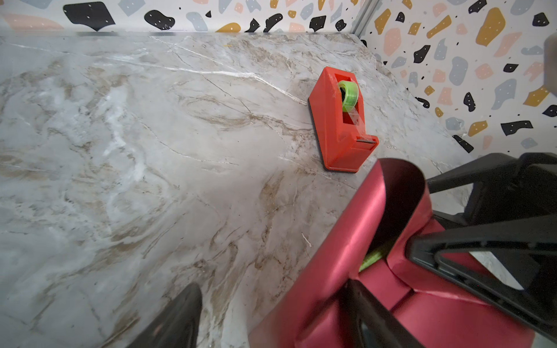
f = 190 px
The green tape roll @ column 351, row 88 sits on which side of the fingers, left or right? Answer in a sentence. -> To reach the green tape roll @ column 351, row 88, the hand has to go right.
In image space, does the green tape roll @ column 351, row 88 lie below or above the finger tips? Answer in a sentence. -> In the camera image, the green tape roll @ column 351, row 88 is above the finger tips.
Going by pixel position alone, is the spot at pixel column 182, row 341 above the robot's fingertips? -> No.
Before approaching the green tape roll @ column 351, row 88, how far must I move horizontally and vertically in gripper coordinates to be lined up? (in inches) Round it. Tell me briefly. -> You'd move 5 in right and 3 in up.
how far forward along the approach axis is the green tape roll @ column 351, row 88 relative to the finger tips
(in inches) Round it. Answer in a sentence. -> In the gripper's forward direction, the gap from the tips to the green tape roll @ column 351, row 88 measures 10 in.
